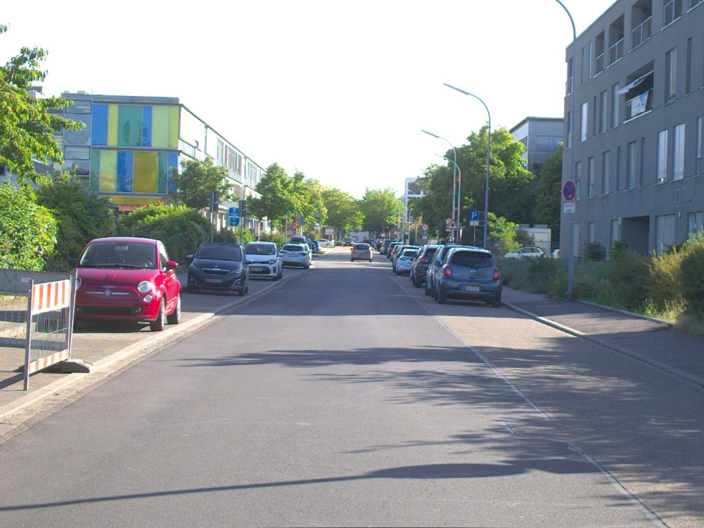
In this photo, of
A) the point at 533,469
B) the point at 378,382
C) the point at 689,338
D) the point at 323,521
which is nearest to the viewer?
the point at 323,521

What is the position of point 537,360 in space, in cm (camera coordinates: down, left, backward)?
(131, -251, -2048)

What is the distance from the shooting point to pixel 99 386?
1567cm

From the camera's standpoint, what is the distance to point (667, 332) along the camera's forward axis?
27610 mm

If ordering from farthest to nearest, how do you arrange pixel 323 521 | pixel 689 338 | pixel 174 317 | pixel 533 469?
pixel 689 338, pixel 174 317, pixel 533 469, pixel 323 521

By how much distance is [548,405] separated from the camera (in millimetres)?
14692

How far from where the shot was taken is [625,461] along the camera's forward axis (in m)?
11.1

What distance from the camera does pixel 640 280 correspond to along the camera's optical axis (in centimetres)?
3944

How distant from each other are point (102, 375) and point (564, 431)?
20.1 feet

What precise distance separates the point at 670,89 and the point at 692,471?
63338 millimetres

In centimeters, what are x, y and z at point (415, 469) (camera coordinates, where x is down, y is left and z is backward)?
(137, -43, -1013)

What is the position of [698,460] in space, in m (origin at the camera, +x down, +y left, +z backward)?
(1.46, -2.59, -11.22)

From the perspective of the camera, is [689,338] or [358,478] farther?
[689,338]

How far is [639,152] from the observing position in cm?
7927

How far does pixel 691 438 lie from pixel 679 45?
59496 mm

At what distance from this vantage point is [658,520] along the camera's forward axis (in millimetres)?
8651

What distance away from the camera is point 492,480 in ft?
32.1

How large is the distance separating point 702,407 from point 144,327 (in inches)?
478

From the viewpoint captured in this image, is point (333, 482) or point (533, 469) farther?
point (533, 469)

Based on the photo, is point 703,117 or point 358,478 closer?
point 358,478

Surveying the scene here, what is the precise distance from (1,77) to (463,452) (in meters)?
20.1

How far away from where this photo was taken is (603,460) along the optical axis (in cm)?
1107

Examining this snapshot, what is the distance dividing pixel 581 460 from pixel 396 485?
202 centimetres
